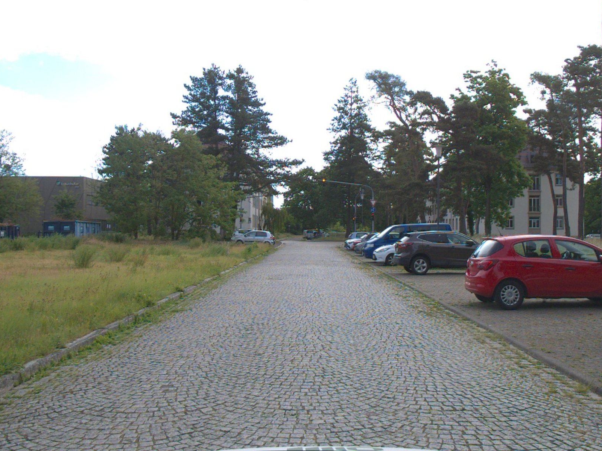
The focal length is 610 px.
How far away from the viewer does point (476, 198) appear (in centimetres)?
7934

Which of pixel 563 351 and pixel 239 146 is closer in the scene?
pixel 563 351

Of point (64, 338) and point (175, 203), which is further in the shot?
point (175, 203)

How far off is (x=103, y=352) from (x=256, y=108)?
224 feet

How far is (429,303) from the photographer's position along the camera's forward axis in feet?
46.1

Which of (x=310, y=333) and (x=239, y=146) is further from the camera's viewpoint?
(x=239, y=146)

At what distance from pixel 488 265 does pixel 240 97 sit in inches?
2553

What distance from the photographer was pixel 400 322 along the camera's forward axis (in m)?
10.4

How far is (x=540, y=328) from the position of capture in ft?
33.3

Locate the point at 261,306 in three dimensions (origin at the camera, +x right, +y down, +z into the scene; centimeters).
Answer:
(-82, 162, 1265)

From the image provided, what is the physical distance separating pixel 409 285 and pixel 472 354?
11.0m

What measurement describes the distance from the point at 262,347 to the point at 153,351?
148cm

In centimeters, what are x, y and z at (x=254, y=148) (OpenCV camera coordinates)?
(-597, -937, 7765)

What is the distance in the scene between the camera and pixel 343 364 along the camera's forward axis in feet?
23.0

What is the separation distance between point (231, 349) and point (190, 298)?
7296mm

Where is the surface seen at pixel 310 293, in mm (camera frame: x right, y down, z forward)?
(230, 1618, 15176)

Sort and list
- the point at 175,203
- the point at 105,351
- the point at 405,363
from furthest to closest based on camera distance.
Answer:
the point at 175,203
the point at 105,351
the point at 405,363

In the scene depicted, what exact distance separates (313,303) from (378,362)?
578 centimetres

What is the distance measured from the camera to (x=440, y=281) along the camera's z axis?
1983 centimetres

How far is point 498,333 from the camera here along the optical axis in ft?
32.1

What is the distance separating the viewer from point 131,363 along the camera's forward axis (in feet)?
24.7

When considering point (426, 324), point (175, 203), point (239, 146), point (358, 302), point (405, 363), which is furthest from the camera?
point (239, 146)

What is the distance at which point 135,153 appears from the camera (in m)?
52.3
